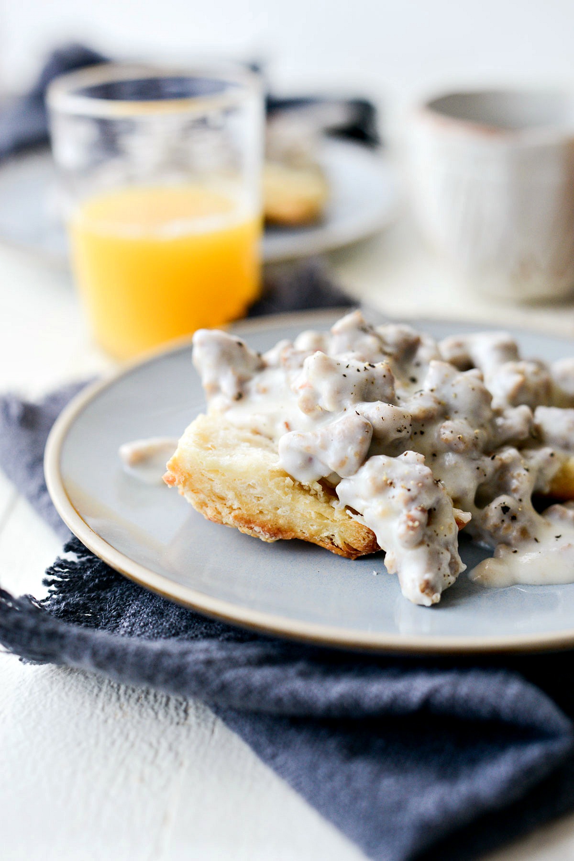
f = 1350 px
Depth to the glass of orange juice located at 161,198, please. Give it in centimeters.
48.3 cm
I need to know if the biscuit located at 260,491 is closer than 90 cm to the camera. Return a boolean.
true
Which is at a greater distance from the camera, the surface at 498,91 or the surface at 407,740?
the surface at 498,91
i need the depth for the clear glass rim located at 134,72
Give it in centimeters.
50.2 cm
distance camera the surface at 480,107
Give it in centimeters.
54.6 cm
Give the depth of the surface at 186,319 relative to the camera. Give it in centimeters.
47.9 cm
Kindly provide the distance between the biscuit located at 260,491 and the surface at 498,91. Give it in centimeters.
26.5 cm
